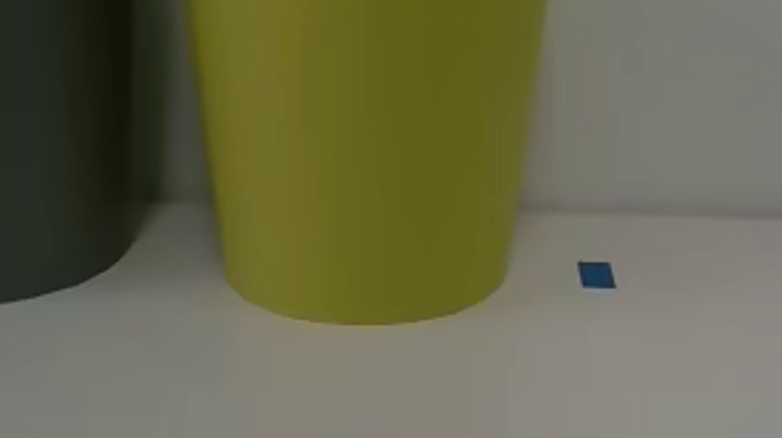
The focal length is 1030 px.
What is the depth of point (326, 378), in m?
0.461
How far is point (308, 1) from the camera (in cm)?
44.4
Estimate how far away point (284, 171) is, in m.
0.486
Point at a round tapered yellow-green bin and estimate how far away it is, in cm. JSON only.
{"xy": [363, 59], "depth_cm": 45.4}
